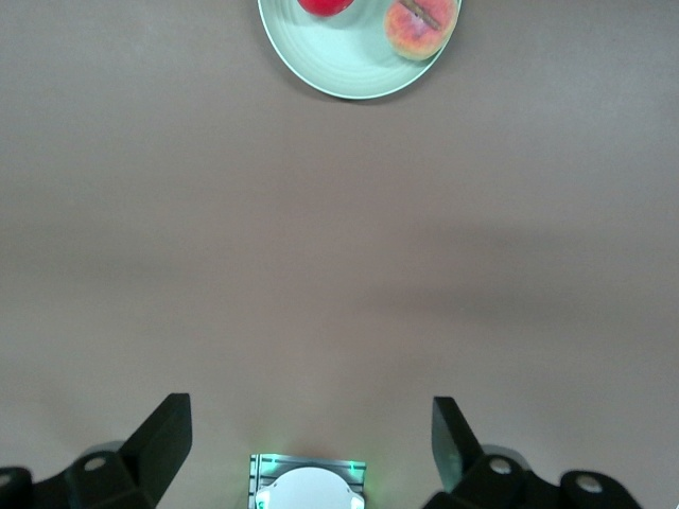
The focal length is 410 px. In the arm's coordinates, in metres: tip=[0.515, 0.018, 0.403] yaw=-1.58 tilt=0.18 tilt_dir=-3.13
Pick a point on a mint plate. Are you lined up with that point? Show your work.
Mint plate: pixel (340, 58)
Where the gripper would land: (329, 211)
Error right in the picture: about 0.016 m
Error up in the picture: about 0.186 m
Picture right, in the arm's axes = (cos(yaw), sin(yaw)) = (cos(-1.58), sin(-1.58)) = (-0.009, -1.000)
Picture up, in the arm's axes = (-sin(yaw), cos(yaw)) = (1.000, -0.009)
Move = error right * picture right + error up * picture up = 0.016 * (-0.009, -1.000) + 0.186 * (1.000, -0.009) = (0.186, -0.018) m
Goal = tip + move = (0.515, 0.018) + (0.186, -0.018) = (0.701, 0.000) m
Length of the move = sqrt(0.186^2 + (-0.018)^2) = 0.187 m
Lined up (within 0.02 m)? 0.187 >= 0.02, so no
